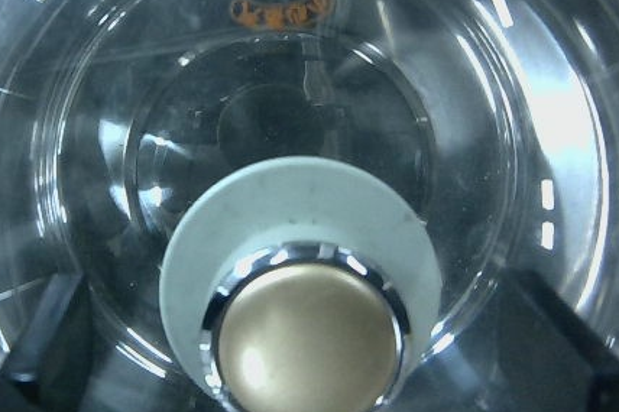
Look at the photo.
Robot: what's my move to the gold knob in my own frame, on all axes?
Right: 0.1 in, down: 0.0 in, back: 0.9 in.
